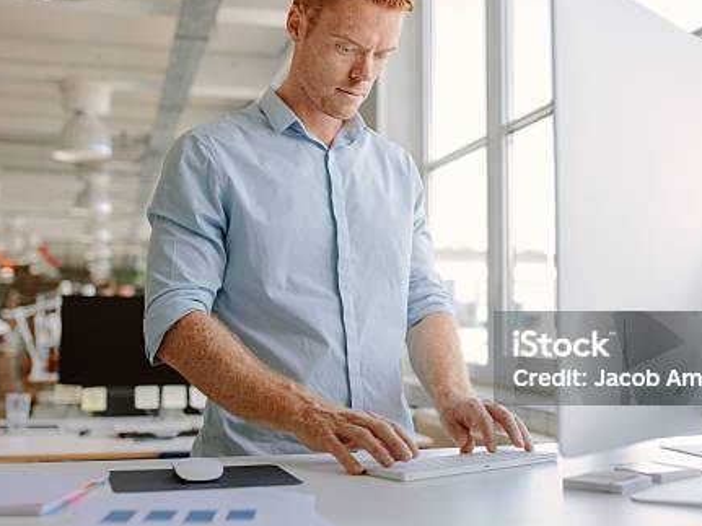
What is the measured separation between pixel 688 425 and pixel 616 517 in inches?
8.2

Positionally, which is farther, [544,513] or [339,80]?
[339,80]

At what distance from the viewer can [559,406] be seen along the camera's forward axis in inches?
40.1

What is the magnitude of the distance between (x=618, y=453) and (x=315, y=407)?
54 centimetres

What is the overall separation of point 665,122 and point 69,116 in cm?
1074

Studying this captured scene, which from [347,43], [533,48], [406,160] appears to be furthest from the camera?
[533,48]

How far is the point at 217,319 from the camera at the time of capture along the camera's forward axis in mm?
1574

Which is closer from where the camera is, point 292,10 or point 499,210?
point 292,10

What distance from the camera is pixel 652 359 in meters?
1.09

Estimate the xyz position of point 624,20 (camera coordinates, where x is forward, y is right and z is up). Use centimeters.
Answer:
(105, 30, 27)

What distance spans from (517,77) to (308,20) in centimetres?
316

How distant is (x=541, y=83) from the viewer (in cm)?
435

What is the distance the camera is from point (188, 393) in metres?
4.25

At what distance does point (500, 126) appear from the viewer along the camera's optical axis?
4679mm

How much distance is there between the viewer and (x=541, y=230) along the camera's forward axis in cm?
430

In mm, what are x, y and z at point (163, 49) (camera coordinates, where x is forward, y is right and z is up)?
(9016, -1739, 1986)

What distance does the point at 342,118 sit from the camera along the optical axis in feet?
5.56

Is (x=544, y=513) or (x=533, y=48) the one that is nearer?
(x=544, y=513)

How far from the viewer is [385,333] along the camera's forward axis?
1.69 meters

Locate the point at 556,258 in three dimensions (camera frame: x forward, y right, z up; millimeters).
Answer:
(983, 212, 5)

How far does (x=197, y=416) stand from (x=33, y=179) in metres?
12.7

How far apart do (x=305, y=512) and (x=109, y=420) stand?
3252 mm

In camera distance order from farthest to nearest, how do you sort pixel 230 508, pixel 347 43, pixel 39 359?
pixel 39 359 > pixel 347 43 > pixel 230 508
